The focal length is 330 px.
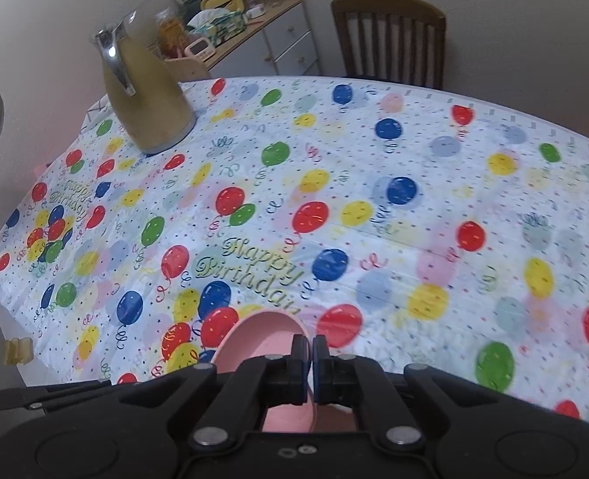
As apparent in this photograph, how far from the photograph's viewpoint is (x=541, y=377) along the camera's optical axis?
0.769ft

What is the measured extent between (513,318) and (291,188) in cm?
32.5

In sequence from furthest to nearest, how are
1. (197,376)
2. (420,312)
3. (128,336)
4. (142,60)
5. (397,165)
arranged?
1. (142,60)
2. (397,165)
3. (128,336)
4. (420,312)
5. (197,376)

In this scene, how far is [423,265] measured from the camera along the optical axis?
0.338 metres

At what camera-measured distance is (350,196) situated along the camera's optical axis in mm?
417

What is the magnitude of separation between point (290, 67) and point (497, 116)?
0.844m

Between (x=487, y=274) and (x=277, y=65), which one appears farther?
(x=277, y=65)

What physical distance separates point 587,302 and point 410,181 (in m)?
0.277

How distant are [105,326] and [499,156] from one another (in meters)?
0.603

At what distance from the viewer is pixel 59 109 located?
2.311 feet

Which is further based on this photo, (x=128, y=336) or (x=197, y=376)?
(x=128, y=336)

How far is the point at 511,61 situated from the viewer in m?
0.833

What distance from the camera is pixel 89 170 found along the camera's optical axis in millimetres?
619

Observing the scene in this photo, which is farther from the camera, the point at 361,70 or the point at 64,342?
the point at 361,70

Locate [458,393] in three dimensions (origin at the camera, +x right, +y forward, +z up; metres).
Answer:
(0.043, 0.072, -0.040)

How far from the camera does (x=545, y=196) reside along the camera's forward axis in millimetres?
342

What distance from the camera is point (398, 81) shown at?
1.105 metres

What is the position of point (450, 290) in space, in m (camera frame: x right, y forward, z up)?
(0.164, 0.314, -0.052)

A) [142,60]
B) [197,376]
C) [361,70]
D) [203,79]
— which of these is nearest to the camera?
[197,376]

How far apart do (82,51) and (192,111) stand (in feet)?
1.686

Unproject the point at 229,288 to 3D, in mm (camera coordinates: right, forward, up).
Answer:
(-78, 385, -57)

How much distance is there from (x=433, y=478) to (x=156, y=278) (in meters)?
0.429

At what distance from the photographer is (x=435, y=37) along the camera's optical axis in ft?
2.636
